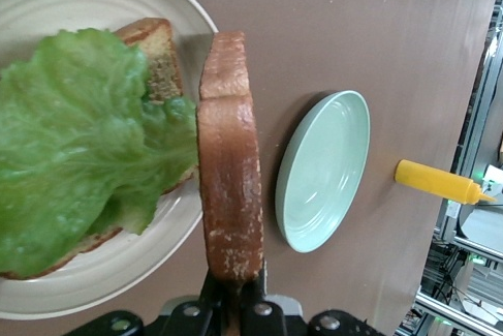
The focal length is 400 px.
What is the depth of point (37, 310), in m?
0.219
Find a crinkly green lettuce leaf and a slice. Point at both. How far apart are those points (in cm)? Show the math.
Crinkly green lettuce leaf: pixel (73, 144), depth ≈ 18.7 cm
Slice: pixel (231, 174), depth ≈ 12.7 cm
Offset across the image ≈ 7.9 cm
Depth offset = 18.7 − 12.7 = 6.0 cm
Distance = √(offset across the image² + depth offset²) = √(7.9² + 6.0²) = 9.9 cm
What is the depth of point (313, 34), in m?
0.415
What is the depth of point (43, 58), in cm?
18.2
